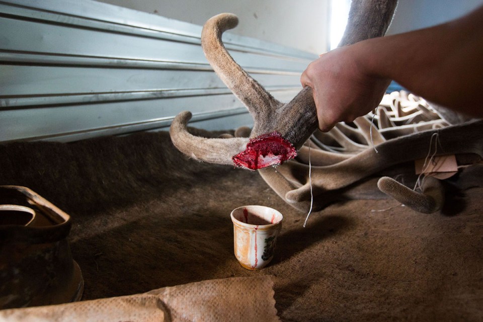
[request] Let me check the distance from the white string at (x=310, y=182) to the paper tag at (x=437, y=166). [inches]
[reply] Roughly 8.1 in.
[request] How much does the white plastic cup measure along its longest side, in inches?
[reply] Roughly 3.3 in.
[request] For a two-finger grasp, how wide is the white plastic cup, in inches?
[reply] Roughly 2.2 in.
